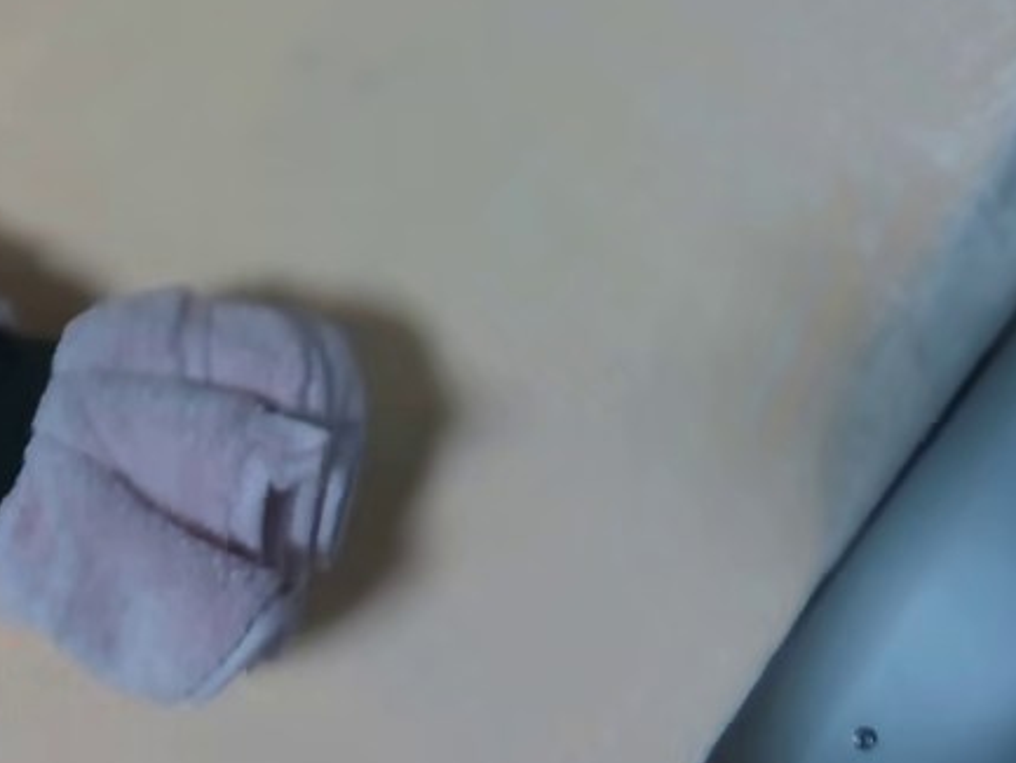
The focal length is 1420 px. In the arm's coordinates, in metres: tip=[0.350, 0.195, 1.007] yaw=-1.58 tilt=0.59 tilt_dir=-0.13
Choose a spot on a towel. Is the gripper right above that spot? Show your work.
Towel: pixel (177, 463)
Going straight down, the gripper lands at: (416, 526)
Offset right in the image ≈ -0.058 m
Offset up in the image ≈ 0.016 m
Image right, in the arm's axes = (cos(yaw), sin(yaw)) = (cos(-1.58), sin(-1.58)) = (-0.009, -1.000)
Image up, in the arm's axes = (-sin(yaw), cos(yaw)) = (1.000, -0.009)
Move = offset right × image right + offset up × image up = -0.058 × (-0.009, -1.000) + 0.016 × (1.000, -0.009) = (0.017, 0.058) m
Goal = tip + move = (0.350, 0.195) + (0.017, 0.058) = (0.367, 0.253) m
Length of the move = √(0.017² + 0.058²) = 0.060 m
Lined up (within 0.02 m)? 0.060 ≥ 0.02, so no
